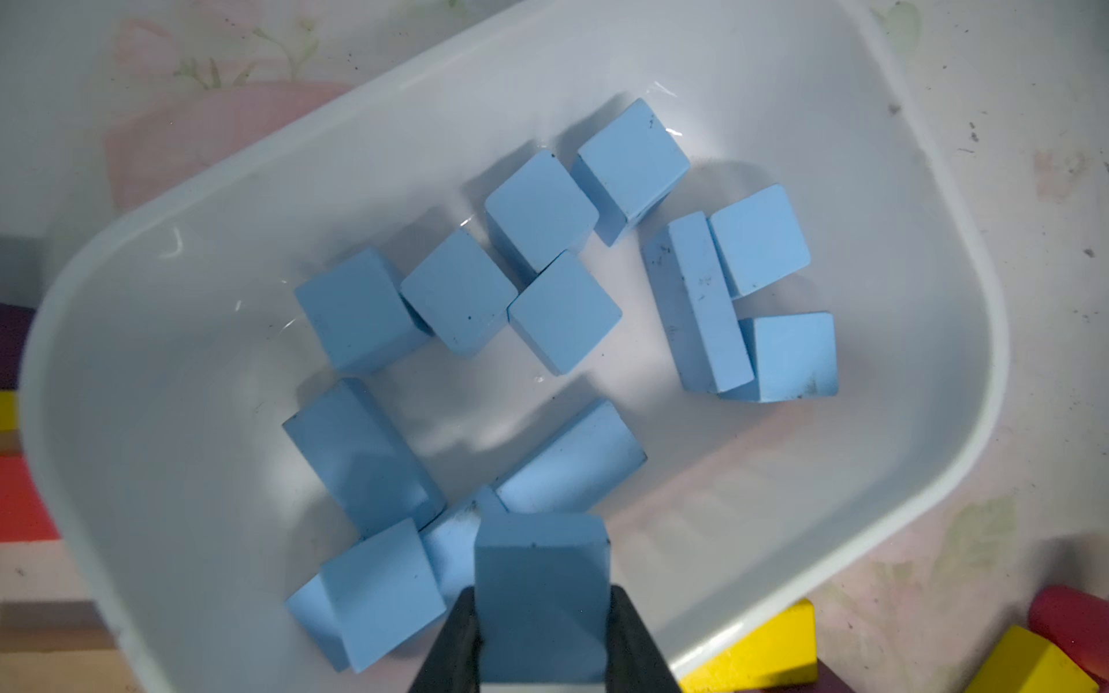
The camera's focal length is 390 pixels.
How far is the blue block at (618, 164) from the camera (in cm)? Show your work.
True span ≈ 3.2 cm
Opposite edges: (594, 135), (653, 207)
Span in the image = √((653 - 594)² + (207 - 135)²) = 93 px
Distance = focal length × true span / span in the image = 390 × 3.2 / 93 = 13.4 cm
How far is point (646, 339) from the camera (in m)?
0.16
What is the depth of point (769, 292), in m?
0.17
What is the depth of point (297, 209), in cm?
11.3
